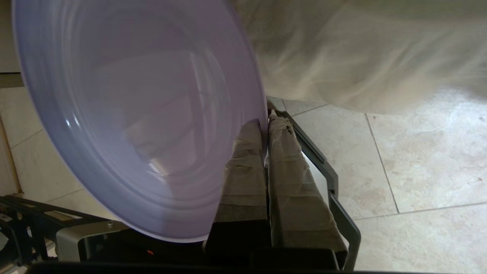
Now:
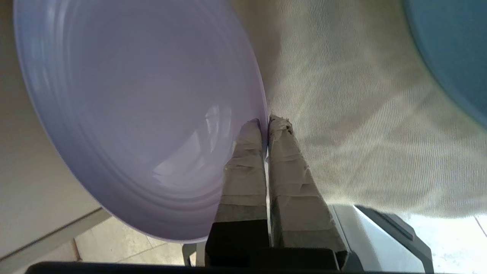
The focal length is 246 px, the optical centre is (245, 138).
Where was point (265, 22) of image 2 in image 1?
out of view
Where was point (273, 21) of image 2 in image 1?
out of view
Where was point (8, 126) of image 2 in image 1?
out of view
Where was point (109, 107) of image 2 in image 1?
out of view
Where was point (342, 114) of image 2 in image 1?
out of view
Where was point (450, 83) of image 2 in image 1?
out of view
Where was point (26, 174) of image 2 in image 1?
out of view
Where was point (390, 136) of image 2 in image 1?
out of view
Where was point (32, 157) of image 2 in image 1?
out of view
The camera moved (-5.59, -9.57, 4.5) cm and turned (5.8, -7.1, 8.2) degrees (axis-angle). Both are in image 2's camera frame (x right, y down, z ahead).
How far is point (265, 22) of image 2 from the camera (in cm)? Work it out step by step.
Same point in image 1: out of view, so can't triangulate
Depth by eye ≈ 13.6 cm
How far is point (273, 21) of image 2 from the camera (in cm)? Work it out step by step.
Same point in image 1: out of view, so can't triangulate
Depth by eye ≈ 13.4 cm
